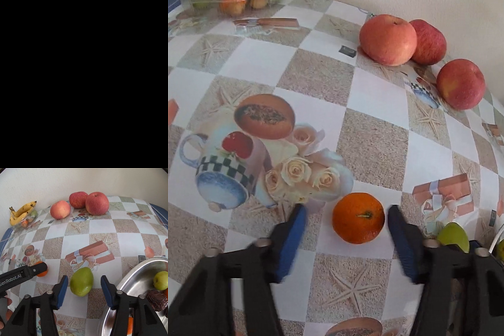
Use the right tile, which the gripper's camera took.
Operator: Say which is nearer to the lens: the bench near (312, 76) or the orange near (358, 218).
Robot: orange
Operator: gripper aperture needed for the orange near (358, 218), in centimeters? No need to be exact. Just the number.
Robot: 3
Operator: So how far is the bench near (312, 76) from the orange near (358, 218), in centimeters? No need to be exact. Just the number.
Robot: 13
